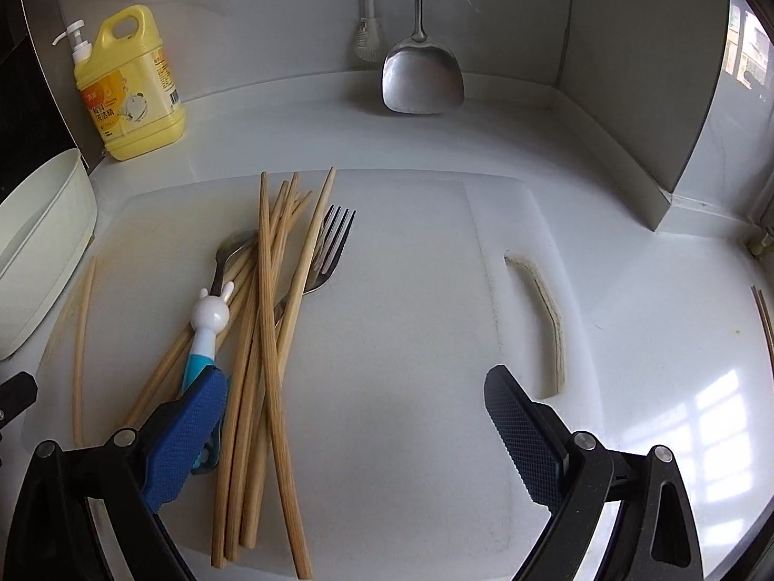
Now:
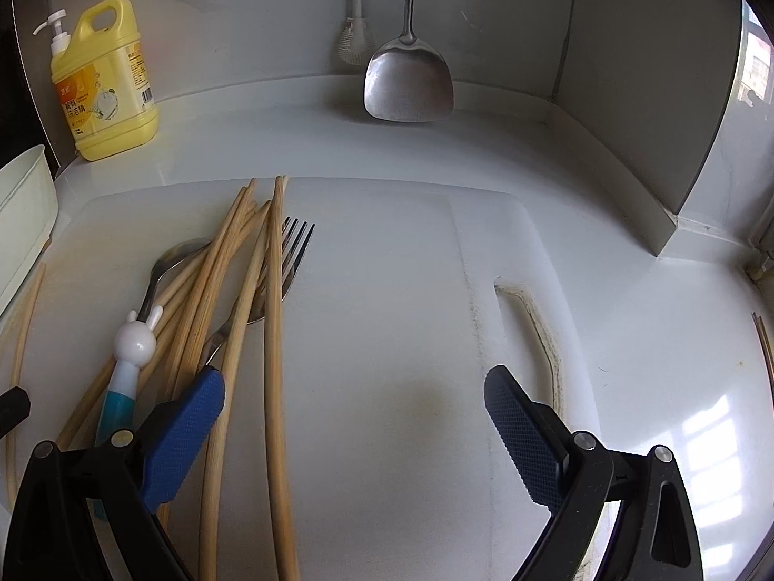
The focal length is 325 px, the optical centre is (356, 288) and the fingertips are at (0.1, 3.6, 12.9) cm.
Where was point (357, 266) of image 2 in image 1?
[391, 245]
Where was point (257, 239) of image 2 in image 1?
[311, 223]
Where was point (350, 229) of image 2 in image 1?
[382, 214]
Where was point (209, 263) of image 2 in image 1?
[267, 245]
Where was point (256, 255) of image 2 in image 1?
[310, 237]
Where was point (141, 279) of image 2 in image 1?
[201, 264]
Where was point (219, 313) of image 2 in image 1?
[281, 287]
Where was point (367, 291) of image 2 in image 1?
[400, 266]
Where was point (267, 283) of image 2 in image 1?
[318, 261]
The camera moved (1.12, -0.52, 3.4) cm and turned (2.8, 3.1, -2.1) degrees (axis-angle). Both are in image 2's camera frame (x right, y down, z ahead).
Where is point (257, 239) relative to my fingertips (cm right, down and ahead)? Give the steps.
In image 1: (311, 223)
Lens distortion: too large to triangulate
Depth by eye ≈ 17.1 cm
Right of the camera ≈ -5.4 cm
Down from the camera ≈ -2.7 cm
From the fingertips = (right, down, depth) − fingertips = (-5.4, -2.7, 17.1) − (0.1, 3.6, 12.9) = (-5.5, -6.3, 4.2) cm
If I closed now, would that point be between the fingertips? no
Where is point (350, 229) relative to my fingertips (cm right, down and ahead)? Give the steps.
In image 1: (382, 214)
Lens distortion: small
With the camera's turn undone = (382, 214) rotated by (-2.8, -3.1, 2.1) degrees = (367, 231)
Parallax in x = 367 − 350 = 17 px
Pixels from centre = 367 − 356 = 11 px
Depth = (focal length × move right − pixels from centre × move ahead) / parallax = (325 × 1.12 − 11 × 3.4) / 17 = (364 − 37.4) / 17 = 326.6 / 17 = 19.2 cm
Right of the camera = (x − centre x) × depth / focal length = (350 − 356) × 19.2 / 325 = -0.4 cm
Down from the camera = (y − centre y) × depth / focal length = (229 − 288) × 19.2 / 325 = -3.5 cm
From the fingertips = (right, down, depth) − fingertips = (-0.4, -3.5, 19.2) − (0.1, 3.6, 12.9) = (-0.5, -7.1, 6.3) cm
If I closed now, would that point be between the fingertips? no
